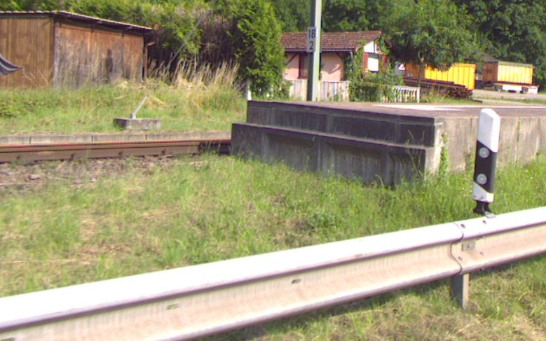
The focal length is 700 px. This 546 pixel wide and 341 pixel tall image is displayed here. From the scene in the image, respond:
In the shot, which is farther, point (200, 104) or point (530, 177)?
point (200, 104)

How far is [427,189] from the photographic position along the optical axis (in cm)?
645

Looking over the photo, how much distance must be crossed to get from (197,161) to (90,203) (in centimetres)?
238

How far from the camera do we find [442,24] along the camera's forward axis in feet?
100

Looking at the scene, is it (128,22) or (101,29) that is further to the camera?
(128,22)

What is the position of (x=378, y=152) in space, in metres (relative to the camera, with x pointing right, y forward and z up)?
(1.11, 7.30, 0.18)

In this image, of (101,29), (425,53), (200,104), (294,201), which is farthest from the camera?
(425,53)

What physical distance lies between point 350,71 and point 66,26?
1235 cm

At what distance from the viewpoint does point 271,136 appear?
27.9 feet

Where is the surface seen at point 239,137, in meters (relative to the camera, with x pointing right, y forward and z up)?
(-0.43, 8.95, 0.41)

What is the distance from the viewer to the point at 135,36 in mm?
24604

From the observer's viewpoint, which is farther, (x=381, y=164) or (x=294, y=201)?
(x=381, y=164)

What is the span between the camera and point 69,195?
20.3ft

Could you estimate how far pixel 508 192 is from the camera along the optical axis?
588 cm

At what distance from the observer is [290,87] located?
26.2 meters

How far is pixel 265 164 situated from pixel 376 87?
2112cm

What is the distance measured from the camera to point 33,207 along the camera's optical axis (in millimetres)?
5882

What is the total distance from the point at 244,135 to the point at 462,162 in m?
2.89

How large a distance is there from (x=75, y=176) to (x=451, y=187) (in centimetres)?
375

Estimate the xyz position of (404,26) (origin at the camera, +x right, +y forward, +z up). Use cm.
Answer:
(610, 3163, 640)

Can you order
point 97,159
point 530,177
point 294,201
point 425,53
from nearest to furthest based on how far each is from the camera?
point 294,201, point 530,177, point 97,159, point 425,53

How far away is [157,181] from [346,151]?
6.84ft

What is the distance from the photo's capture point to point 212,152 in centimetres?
962
